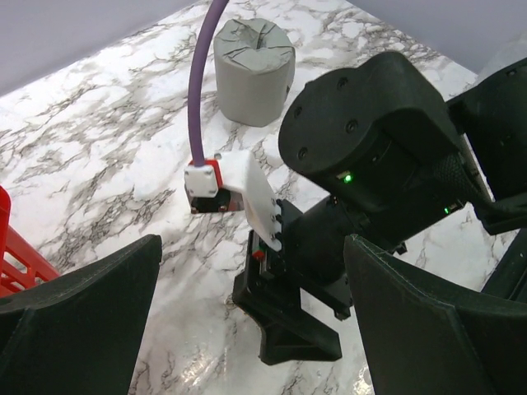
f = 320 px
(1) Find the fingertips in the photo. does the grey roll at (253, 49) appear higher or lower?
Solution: Higher
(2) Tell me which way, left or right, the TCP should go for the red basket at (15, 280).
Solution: Left
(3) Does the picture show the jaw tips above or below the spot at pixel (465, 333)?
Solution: Above
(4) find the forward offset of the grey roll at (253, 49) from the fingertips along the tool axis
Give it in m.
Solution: About 0.336 metres
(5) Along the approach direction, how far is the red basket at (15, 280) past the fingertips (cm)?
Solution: About 1.0 centimetres
